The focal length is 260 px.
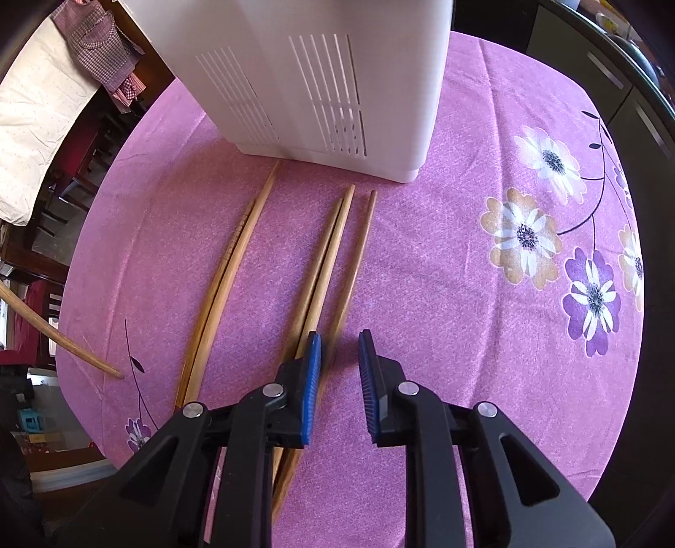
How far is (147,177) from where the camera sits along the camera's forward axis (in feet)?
0.635

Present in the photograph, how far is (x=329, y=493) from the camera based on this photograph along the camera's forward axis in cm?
11.1

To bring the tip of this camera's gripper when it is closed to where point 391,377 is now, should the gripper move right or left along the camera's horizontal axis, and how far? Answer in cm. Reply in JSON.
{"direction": "right", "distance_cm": 1.9}

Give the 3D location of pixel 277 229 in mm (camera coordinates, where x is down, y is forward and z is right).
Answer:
(-29, 152, -35)

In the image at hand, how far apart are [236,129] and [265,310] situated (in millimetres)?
116

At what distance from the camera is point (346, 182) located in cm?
15.2

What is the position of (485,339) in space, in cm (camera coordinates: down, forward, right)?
(3.2, 11.9, 7.9)

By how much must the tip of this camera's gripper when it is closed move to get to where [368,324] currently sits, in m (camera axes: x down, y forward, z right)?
(-0.013, 0.002, 0.016)

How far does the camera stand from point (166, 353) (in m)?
0.146

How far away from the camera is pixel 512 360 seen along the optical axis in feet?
0.369

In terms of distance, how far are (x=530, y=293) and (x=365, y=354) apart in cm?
10.4

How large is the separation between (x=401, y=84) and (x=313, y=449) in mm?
174

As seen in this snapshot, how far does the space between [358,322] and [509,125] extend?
193 millimetres

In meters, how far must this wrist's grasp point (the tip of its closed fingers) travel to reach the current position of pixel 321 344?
0.009

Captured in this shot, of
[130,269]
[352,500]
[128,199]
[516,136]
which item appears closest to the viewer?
[352,500]

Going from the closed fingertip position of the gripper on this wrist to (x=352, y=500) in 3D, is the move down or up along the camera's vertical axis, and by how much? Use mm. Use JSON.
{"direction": "down", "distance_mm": 90}

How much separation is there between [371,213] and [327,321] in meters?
0.065

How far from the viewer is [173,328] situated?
0.149m

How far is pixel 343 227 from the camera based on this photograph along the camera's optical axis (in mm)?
145

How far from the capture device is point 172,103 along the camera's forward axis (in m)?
0.226

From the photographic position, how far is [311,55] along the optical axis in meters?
0.070

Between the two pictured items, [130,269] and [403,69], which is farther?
[130,269]

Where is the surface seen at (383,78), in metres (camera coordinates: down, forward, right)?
(-0.073, 0.074, 0.018)

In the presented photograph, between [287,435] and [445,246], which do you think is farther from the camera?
[445,246]

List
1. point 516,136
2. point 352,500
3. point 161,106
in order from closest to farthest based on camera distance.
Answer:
point 352,500, point 516,136, point 161,106

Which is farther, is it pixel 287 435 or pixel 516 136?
pixel 516 136

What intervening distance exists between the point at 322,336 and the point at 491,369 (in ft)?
0.305
